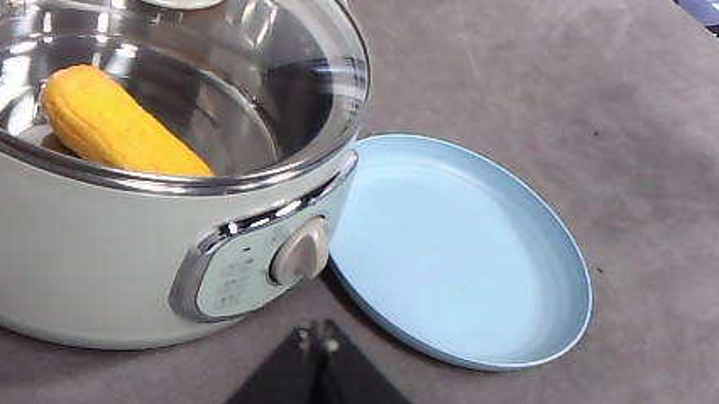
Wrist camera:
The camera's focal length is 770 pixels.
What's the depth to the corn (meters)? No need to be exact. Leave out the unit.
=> 0.40
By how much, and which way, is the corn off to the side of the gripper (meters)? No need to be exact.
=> left 0.12
